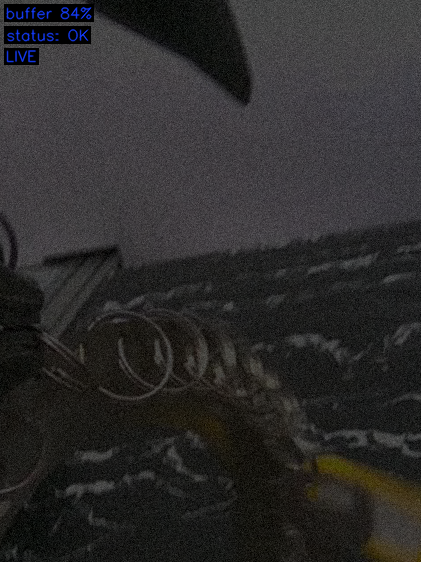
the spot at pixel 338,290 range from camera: 59.4 cm
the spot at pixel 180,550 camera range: 32.2 cm
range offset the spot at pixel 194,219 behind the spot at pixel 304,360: 32.2 cm
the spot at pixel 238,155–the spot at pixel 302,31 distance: 13.6 cm
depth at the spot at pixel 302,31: 72.6 cm
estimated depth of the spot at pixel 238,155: 77.9 cm
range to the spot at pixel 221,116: 76.7 cm
